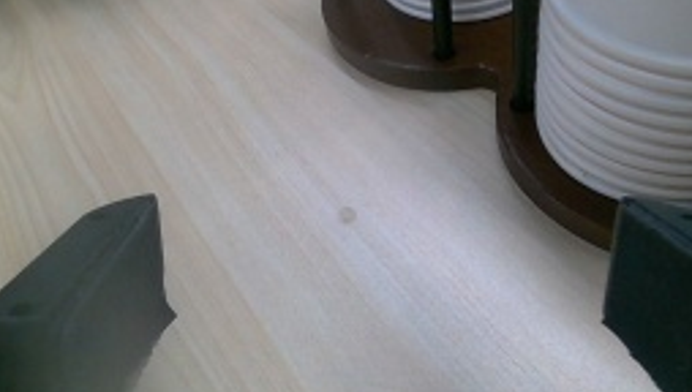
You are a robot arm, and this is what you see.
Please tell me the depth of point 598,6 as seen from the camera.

13.1 centimeters

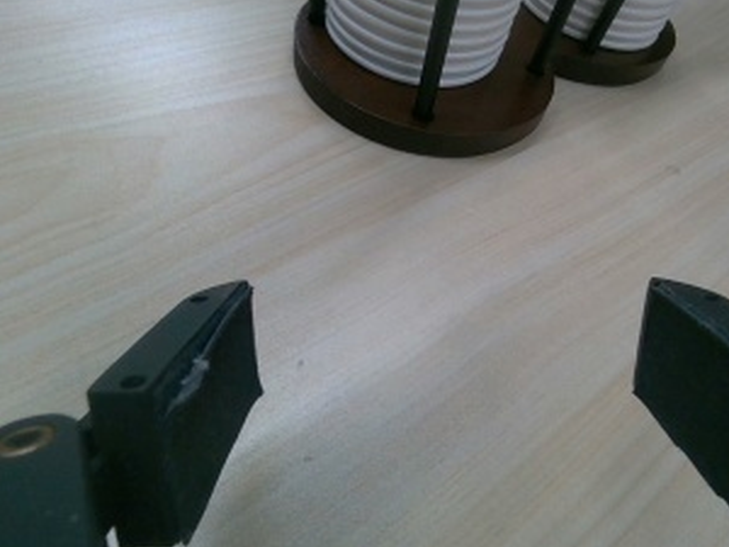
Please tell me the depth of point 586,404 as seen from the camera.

14.1 centimeters

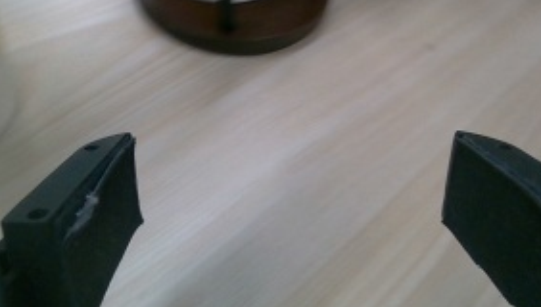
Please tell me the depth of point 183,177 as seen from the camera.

16.2 centimeters

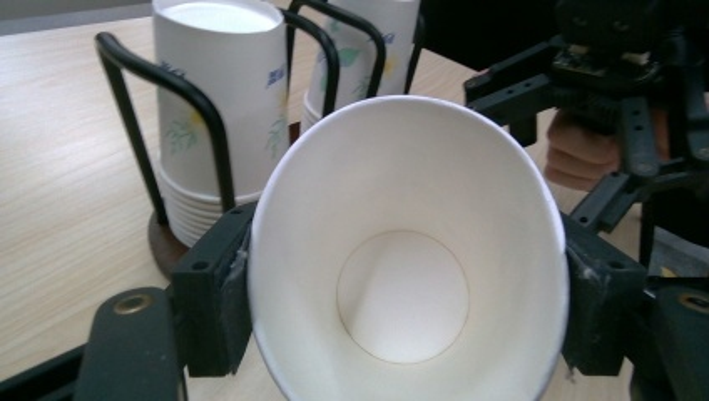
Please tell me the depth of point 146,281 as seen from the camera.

20.1 centimeters

